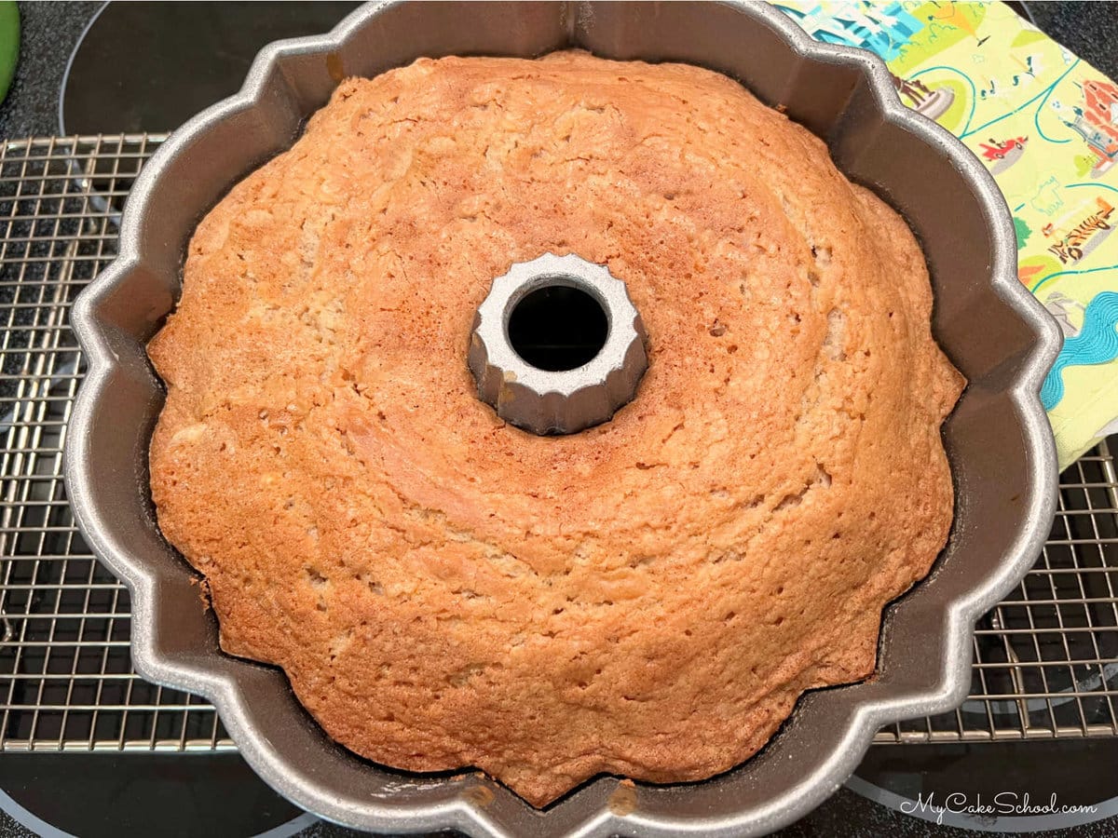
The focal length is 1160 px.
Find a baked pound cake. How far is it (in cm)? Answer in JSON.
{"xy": [591, 521], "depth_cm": 30.1}
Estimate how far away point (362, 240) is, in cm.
32.8
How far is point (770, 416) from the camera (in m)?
0.310
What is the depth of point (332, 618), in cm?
31.4
